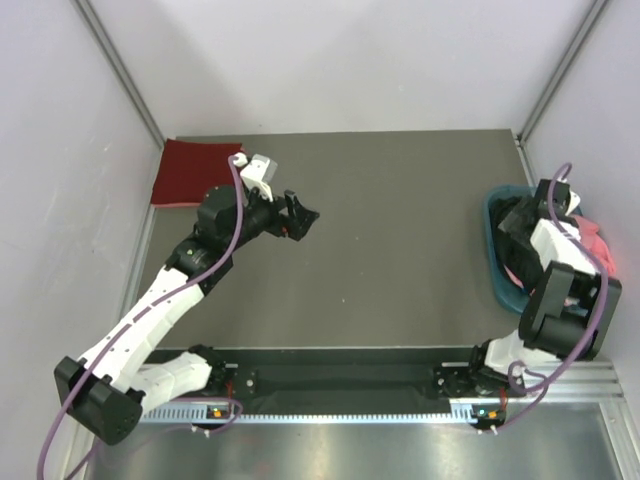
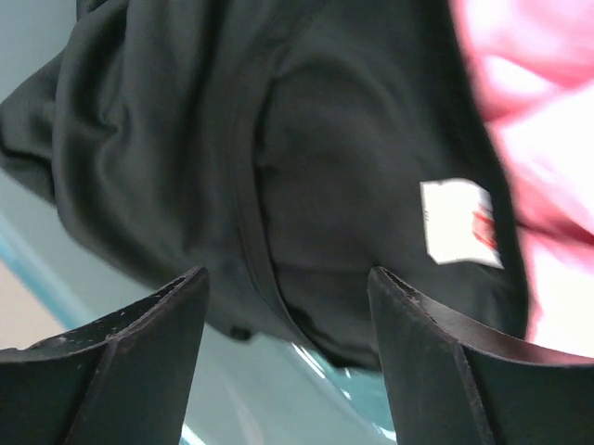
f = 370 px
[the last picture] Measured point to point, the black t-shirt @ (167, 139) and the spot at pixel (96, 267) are 4.2 inches apart.
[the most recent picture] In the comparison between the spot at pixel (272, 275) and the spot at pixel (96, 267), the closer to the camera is the spot at pixel (272, 275).
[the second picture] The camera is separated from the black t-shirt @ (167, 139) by 6.9 inches.
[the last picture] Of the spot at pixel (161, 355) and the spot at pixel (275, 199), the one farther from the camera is the spot at pixel (275, 199).
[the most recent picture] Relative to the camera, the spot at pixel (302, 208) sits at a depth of 7.0 inches.
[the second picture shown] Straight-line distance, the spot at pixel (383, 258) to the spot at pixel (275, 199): 2.3 inches.
